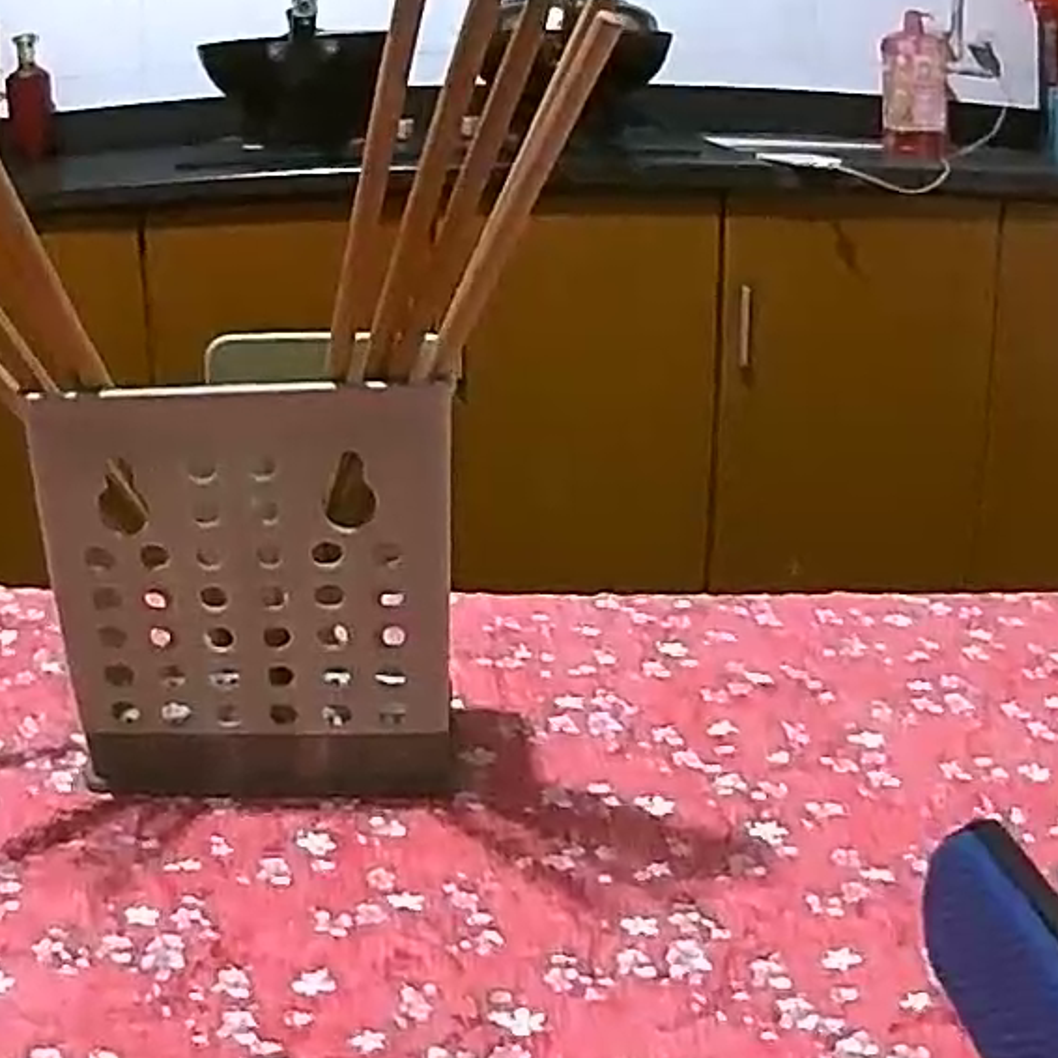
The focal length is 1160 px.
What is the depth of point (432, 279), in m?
0.32
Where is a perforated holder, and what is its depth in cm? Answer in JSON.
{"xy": [247, 548], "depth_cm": 35.1}
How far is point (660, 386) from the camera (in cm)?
152.7
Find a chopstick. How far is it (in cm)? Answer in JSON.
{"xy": [361, 219], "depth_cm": 29.6}
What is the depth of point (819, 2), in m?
1.87
